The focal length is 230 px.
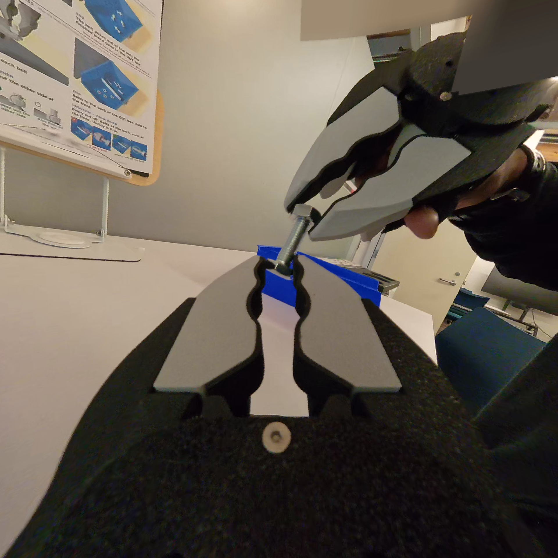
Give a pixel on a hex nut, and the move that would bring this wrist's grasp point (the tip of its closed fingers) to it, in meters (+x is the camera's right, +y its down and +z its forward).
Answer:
[304,211], offset (0.014, -0.028, -0.014)

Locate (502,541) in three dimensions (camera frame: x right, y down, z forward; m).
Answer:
(0.038, 0.044, 0.040)

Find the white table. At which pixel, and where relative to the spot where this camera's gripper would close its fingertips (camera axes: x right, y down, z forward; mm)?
[90,302], offset (-231, 38, 144)

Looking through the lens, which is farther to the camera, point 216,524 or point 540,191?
point 540,191

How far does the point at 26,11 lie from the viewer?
0.356 meters

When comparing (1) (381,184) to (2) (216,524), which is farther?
(1) (381,184)

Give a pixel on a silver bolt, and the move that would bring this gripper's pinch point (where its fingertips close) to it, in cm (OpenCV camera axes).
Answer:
(291, 241), offset (0.7, -1.1, -1.2)

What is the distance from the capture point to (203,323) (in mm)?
83

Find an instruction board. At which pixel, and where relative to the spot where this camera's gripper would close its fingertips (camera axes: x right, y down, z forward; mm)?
(75, 75), offset (-358, -348, 268)

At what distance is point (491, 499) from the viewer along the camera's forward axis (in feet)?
0.149

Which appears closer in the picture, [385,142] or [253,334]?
[253,334]

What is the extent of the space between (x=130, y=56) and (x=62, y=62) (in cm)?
12.6

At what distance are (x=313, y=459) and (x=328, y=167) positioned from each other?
13.3cm

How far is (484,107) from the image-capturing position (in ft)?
0.396

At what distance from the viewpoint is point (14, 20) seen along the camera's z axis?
0.349 meters

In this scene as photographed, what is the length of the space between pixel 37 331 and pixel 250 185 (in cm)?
81.5

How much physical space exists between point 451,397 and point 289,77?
3.645ft

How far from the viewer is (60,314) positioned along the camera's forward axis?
249 millimetres

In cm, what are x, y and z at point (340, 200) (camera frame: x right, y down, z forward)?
(3.3, -4.2, 12.5)

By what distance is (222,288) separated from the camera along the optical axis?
10.1cm

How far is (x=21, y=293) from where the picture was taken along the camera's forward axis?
0.852ft

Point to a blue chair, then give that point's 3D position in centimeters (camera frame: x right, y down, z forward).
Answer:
[483,338], at (66.7, 19.4, 76.5)
